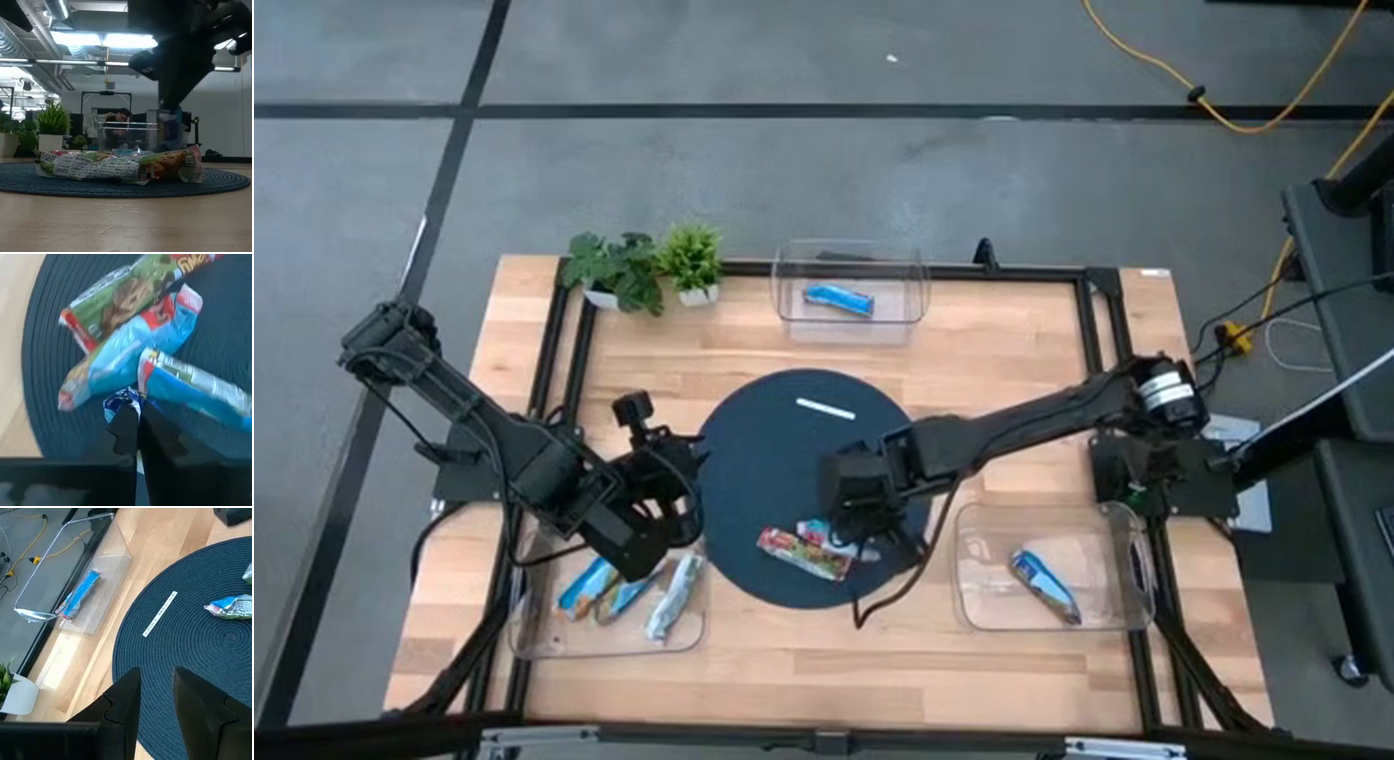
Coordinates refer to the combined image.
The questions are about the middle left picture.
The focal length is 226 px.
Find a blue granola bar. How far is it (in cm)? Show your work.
Position in the image: (208, 394)
Edge pixels: (208, 415), (221, 379)
Span in the image = √((221 − 208)² + (415 − 379)²) = 38 px
Physical span ≈ 2.8 cm
Depth = focal length × physical span / span in the image = 226 × 2.8 / 38 = 16.7 cm
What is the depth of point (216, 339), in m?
0.18
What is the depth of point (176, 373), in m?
0.15
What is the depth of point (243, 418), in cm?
15.9
